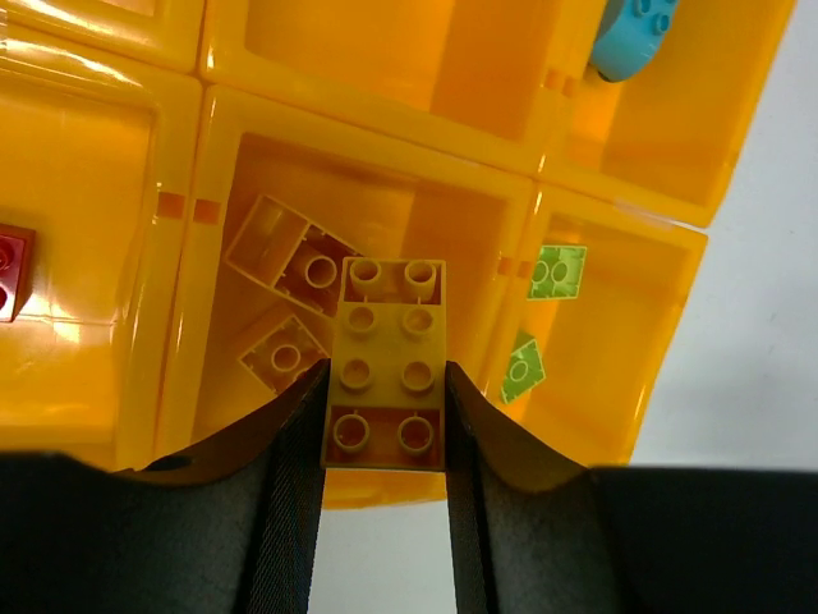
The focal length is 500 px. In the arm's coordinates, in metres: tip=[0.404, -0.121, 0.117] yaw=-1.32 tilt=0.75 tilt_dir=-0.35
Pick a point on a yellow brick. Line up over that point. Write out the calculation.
Yellow brick: pixel (384, 365)
Spot straight below the gripper: (387, 369)
Gap right in the image ≈ -0.006 m
Gap up in the image ≈ 0.007 m
Image right, in the arm's axes = (cos(yaw), sin(yaw)) = (cos(-1.32), sin(-1.32)) = (0.248, -0.969)
Image up, in the arm's axes = (-sin(yaw), cos(yaw)) = (0.969, 0.248)
Move = gap right × image right + gap up × image up = -0.006 × (0.248, -0.969) + 0.007 × (0.969, 0.248) = (0.005, 0.008) m
Target = tip + move = (0.404, -0.121) + (0.005, 0.008) = (0.409, -0.113) m
Distance to move = √(0.005² + 0.008²) = 0.009 m
Lined up already (within 0.02 m)? 0.009 < 0.02, so yes
